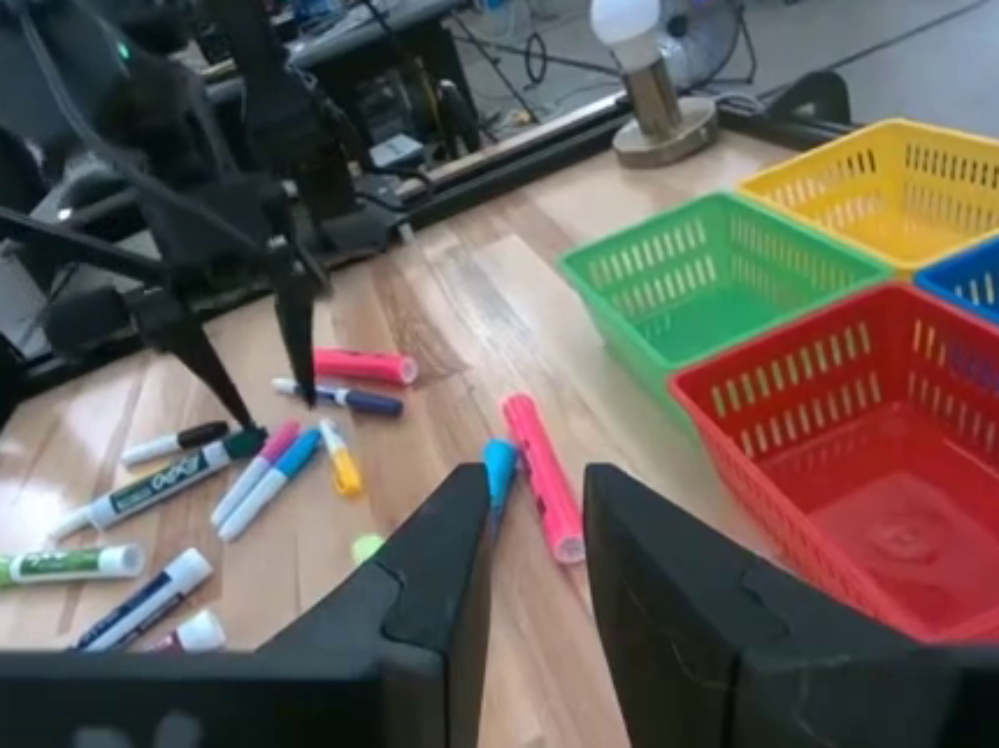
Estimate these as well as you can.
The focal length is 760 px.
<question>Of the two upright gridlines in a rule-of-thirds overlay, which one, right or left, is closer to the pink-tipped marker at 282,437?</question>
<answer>Left</answer>
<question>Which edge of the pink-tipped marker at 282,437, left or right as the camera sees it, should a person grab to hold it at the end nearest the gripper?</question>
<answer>Right</answer>
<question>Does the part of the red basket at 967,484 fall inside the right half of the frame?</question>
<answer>Yes</answer>
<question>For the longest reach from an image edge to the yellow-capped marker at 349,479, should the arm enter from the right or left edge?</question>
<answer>Right</answer>
